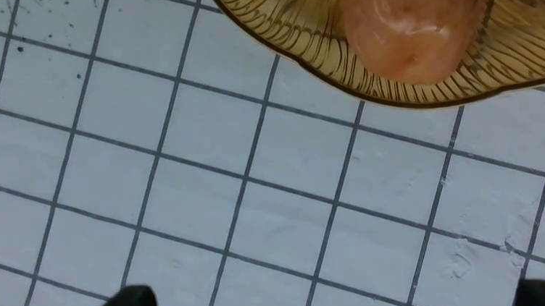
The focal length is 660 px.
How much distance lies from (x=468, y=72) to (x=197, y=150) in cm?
14.5

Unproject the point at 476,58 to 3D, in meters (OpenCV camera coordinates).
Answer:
(0.099, -0.046, 0.314)

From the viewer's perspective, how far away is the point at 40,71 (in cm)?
37.2

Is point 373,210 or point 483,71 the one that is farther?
point 373,210

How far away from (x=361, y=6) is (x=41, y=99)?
190 mm

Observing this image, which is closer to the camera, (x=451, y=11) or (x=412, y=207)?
(x=451, y=11)

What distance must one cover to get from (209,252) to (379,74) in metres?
0.131

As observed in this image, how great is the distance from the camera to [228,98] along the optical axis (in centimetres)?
35.1

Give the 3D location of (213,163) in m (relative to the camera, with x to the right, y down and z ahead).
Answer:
(-0.031, 0.005, 0.352)

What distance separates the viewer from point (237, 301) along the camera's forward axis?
1.137ft

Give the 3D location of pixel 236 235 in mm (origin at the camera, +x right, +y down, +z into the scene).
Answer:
(-19, 44, 348)

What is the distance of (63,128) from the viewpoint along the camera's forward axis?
0.369m

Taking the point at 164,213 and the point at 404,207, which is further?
the point at 164,213

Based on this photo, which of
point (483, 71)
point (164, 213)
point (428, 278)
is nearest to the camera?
point (483, 71)

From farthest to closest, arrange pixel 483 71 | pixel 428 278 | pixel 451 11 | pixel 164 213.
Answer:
pixel 164 213
pixel 428 278
pixel 483 71
pixel 451 11

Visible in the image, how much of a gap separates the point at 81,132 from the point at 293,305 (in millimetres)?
149

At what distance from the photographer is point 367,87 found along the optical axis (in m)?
0.305

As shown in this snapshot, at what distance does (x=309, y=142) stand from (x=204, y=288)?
9.6 cm

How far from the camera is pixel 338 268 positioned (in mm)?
337

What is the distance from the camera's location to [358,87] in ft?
0.998

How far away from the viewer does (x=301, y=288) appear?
0.340 m

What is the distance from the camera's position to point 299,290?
34.1cm

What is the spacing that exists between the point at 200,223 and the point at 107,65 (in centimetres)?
10.0
